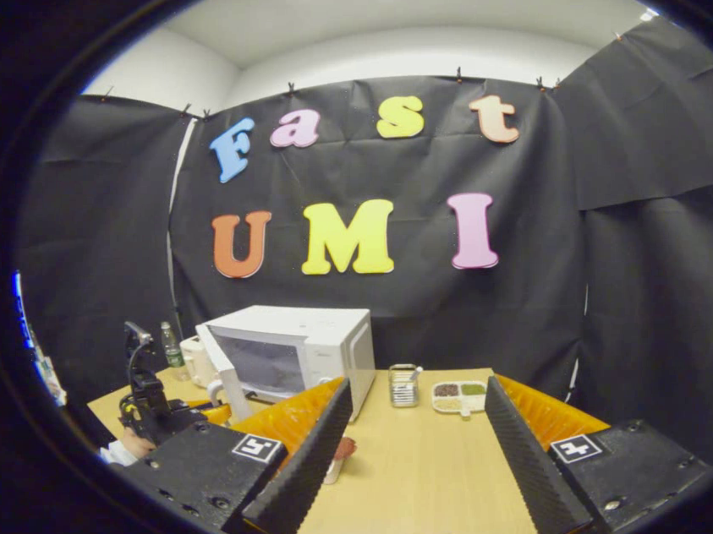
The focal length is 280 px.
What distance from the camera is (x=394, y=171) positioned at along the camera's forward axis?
97.4 cm

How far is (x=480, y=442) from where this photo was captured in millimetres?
413

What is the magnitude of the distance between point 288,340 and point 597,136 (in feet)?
4.056

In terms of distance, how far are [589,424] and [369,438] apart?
56.1 cm

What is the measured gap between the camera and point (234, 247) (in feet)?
3.555

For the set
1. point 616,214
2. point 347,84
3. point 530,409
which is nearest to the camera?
point 530,409

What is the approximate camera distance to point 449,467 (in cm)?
35.0

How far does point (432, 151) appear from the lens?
3.078ft

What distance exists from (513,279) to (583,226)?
37.7 centimetres

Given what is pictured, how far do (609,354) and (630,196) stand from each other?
0.606 m

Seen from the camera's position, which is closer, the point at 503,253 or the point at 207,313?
the point at 503,253

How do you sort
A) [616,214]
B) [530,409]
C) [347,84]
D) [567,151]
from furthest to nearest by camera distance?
[347,84] > [567,151] > [616,214] > [530,409]

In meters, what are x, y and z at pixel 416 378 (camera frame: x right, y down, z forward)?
(0.145, 0.329, 0.637)

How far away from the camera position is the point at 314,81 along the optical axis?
1053 millimetres

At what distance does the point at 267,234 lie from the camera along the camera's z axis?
1.064 metres

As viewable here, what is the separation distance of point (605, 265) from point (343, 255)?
3.149 ft

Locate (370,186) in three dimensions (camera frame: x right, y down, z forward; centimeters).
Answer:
(4.6, -35.1, 99.8)

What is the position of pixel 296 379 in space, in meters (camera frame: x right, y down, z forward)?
(-0.196, 0.378, 0.739)

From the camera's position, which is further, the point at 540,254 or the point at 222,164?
the point at 222,164

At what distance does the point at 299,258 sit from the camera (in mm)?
1055

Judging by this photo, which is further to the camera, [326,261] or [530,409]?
[326,261]

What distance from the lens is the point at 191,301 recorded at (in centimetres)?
108.4

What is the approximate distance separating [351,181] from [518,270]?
741 millimetres
